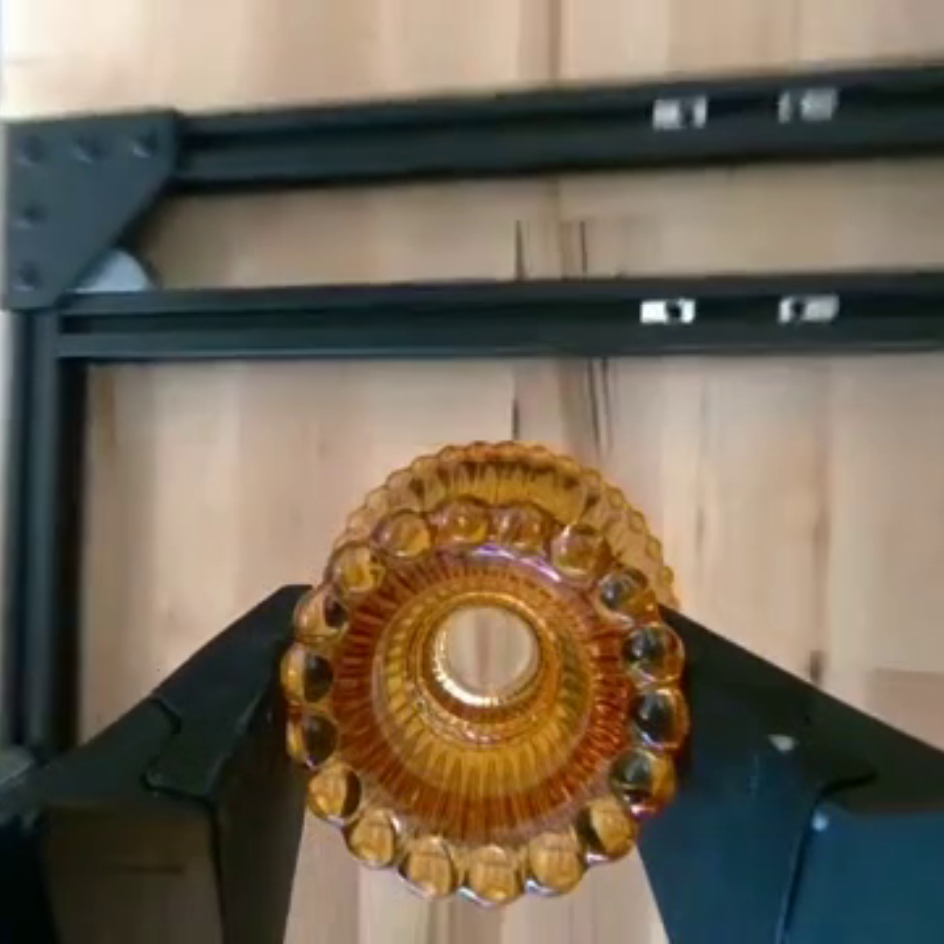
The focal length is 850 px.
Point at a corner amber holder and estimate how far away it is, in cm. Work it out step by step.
Position in the image: (489, 787)
Edges: (285, 691), (682, 657)
Span in the image = √((682 − 285)² + (691 − 657)²) = 398 px
Physical span ≈ 3.7 cm
Depth = focal length × physical span ÷ span in the image = 850 × 3.7 ÷ 398 = 7.9 cm
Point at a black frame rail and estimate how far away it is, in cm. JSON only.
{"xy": [98, 166], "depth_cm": 26.2}
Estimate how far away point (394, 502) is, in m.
0.083
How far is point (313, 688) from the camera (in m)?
0.080
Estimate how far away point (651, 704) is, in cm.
8.0
